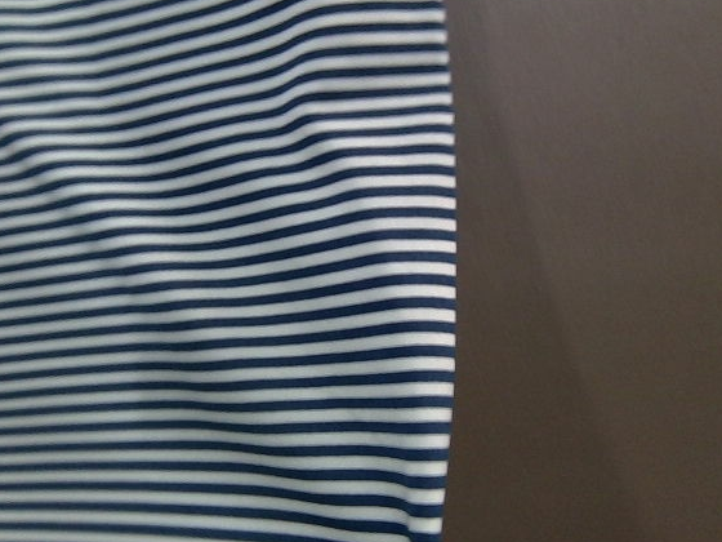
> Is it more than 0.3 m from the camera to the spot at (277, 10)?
No
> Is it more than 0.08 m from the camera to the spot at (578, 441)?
Yes
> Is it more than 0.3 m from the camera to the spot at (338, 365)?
No
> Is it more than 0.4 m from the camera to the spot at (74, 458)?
No
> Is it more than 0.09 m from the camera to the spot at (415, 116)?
Yes
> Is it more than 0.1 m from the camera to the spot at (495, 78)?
Yes
